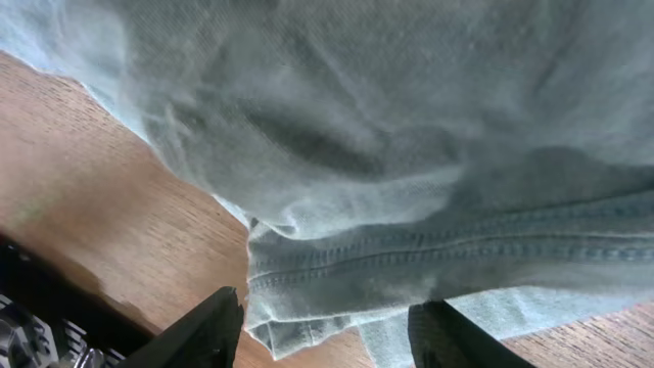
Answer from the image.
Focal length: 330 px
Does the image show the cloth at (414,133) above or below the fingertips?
Above.
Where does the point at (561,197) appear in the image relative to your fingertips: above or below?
Above.
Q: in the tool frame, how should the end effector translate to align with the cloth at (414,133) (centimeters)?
Right 1.8cm and up 5.3cm.
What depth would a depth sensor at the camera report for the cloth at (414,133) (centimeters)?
6.4cm.
